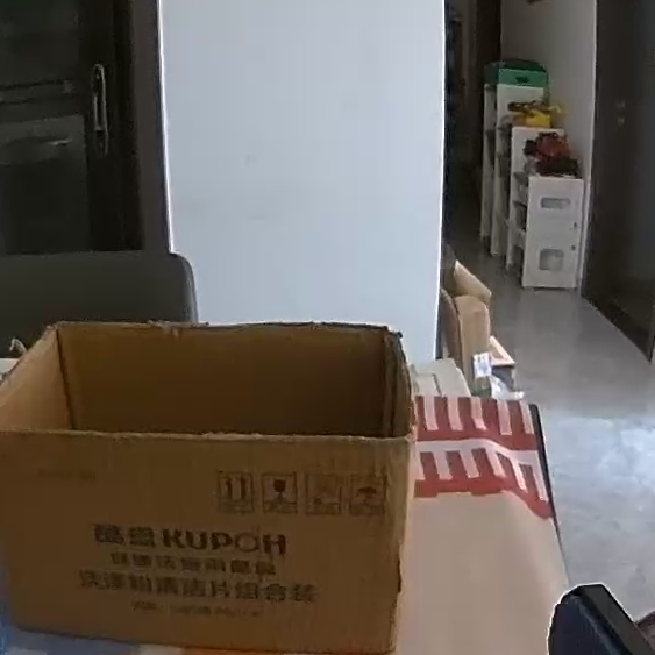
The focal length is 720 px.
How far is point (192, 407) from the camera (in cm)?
48.7
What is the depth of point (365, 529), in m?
0.35
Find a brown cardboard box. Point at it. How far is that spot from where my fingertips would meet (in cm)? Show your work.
Where the fingertips would meet: pixel (281, 579), depth ~ 12.9 cm
Brown cardboard box: pixel (191, 485), depth ~ 34.4 cm
Ahead = object depth - fingertip depth = 34.4 - 12.9 = 21.5 cm
Right of the fingertips ~ -4.2 cm
Down from the fingertips ~ 1.4 cm
Straight-line distance = sqrt(ahead**2 + right**2 + down**2) = sqrt(21.5**2 + (-4.2)**2 + 1.4**2) = 22.0 cm
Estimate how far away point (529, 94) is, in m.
3.75
